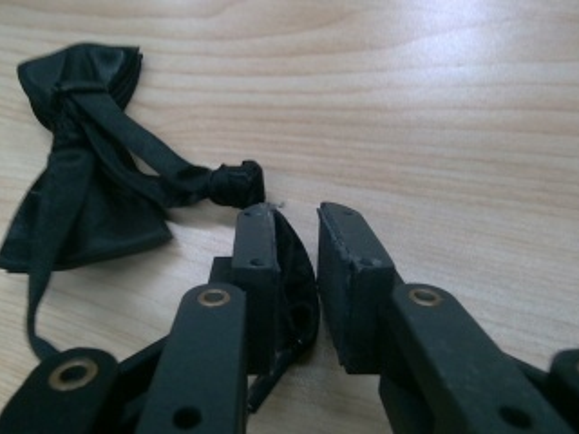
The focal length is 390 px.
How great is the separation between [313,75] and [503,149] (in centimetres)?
7.0

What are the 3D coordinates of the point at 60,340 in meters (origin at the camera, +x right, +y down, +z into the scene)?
(-0.069, 0.037, 0.113)

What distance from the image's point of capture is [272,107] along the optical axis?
0.471 ft

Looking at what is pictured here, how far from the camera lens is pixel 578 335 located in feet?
0.34

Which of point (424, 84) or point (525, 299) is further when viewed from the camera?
point (424, 84)

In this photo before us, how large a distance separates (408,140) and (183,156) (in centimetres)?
7.7

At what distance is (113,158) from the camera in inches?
4.82

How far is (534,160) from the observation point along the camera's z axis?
127 mm

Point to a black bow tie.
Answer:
(76,181)

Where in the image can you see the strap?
(294,299)

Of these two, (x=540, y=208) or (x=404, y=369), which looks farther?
(x=540, y=208)

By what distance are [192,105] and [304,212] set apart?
62 millimetres

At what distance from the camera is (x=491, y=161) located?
0.419ft

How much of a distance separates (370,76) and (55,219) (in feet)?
0.38

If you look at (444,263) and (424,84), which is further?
(424,84)

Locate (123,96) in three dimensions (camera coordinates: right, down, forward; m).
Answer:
(-0.064, -0.046, 0.147)

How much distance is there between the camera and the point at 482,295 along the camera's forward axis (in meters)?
0.11

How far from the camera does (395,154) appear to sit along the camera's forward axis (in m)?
0.13

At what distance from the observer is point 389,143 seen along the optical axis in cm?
13.3
